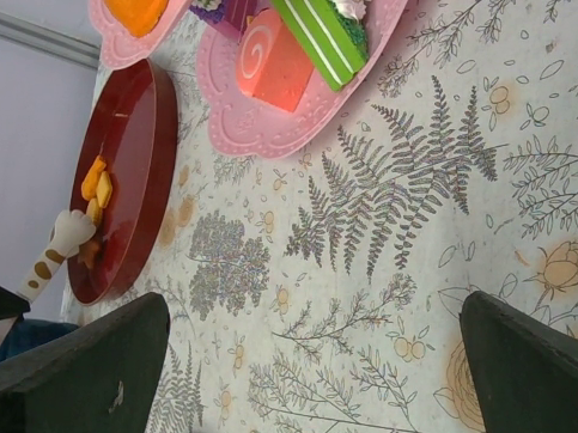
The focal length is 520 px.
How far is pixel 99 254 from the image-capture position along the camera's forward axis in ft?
2.148

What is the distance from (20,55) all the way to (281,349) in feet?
2.494

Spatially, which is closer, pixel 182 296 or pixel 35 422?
pixel 35 422

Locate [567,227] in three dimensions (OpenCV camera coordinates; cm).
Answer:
(10.7, 0.4, 19.2)

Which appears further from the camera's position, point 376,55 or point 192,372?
point 192,372

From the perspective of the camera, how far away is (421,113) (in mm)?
266

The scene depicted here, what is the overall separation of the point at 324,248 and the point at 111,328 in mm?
204

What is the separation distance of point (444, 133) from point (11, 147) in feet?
2.532

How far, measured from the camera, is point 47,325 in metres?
0.654

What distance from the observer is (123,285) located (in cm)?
54.9

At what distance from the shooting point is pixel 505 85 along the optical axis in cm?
22.7

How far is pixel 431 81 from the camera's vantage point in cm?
26.5

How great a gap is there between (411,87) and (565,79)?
0.086m

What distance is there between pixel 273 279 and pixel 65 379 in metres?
0.257

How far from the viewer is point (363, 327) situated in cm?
27.0

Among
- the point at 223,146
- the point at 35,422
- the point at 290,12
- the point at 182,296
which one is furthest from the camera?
the point at 182,296

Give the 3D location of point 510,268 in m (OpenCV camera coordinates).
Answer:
(0.092, 0.021, 0.208)

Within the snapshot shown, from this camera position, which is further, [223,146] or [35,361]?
[223,146]

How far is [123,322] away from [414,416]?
0.537 ft

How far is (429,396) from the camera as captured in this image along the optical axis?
0.228m

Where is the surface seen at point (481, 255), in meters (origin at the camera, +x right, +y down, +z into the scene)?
(0.084, 0.017, 0.220)

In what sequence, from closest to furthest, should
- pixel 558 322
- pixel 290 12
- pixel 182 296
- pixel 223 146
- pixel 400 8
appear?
pixel 558 322, pixel 400 8, pixel 290 12, pixel 223 146, pixel 182 296

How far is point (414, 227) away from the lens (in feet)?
0.835
